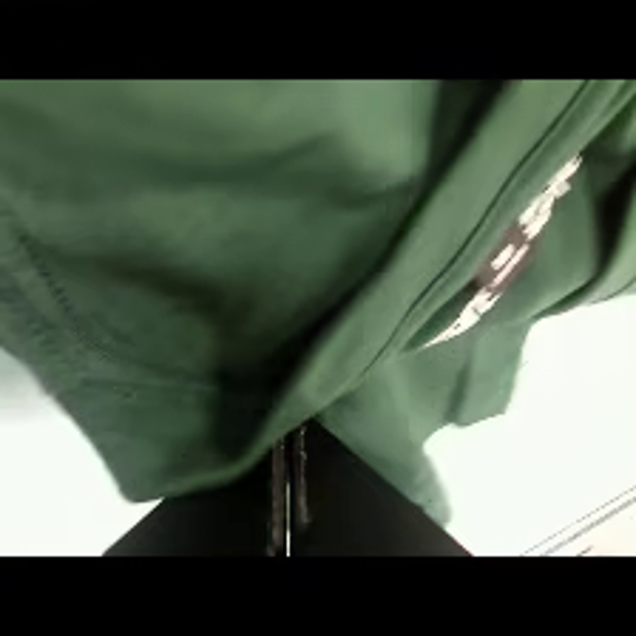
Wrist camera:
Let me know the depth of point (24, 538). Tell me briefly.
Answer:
Looks like 16.9 cm.
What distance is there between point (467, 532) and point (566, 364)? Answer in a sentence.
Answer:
I get 10.2 cm.
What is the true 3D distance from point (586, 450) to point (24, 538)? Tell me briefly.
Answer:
roughly 30.7 cm
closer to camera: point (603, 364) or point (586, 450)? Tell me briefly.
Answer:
Point (603, 364), by the look of it.
